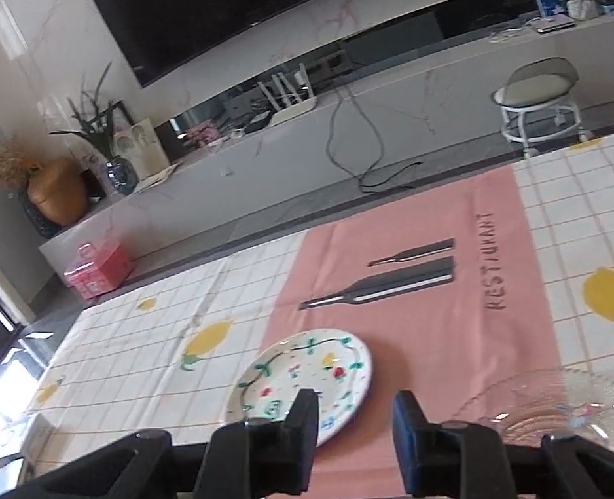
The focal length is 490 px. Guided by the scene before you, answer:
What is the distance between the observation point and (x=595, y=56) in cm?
139.3

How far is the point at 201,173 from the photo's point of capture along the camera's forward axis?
200.5cm

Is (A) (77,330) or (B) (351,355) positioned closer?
(B) (351,355)

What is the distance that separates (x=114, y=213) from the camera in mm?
2210

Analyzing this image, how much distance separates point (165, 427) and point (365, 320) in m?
0.24

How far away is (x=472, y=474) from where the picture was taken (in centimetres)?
7.0

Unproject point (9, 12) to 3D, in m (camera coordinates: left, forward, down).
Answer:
(1.560, 1.979, -1.238)

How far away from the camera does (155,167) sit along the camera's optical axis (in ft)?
7.29

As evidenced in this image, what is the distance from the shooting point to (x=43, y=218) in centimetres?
240.6

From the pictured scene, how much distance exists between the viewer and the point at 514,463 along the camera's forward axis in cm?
7.9

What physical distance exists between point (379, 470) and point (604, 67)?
1661 mm

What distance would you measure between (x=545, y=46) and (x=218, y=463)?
174.5cm

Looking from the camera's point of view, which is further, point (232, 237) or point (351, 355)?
point (232, 237)

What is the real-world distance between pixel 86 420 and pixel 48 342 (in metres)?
1.85

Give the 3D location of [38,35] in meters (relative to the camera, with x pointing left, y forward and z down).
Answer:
(1.359, 2.027, -1.081)

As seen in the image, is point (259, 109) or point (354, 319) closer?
point (354, 319)

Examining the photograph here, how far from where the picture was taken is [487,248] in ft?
1.54
